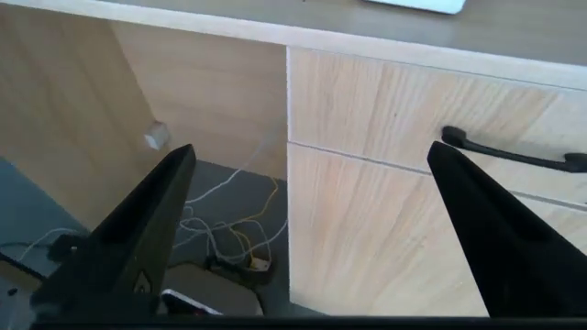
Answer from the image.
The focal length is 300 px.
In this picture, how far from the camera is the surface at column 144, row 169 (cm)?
The depth is 130 centimeters.
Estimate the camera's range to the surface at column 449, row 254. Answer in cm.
Estimated at 50 centimeters.
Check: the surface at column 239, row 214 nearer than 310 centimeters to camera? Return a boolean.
true
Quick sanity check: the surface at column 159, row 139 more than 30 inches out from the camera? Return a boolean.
true
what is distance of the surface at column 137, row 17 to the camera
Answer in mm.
Roughly 301 millimeters.
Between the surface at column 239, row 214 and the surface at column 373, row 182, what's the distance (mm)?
Just about 904 millimeters.
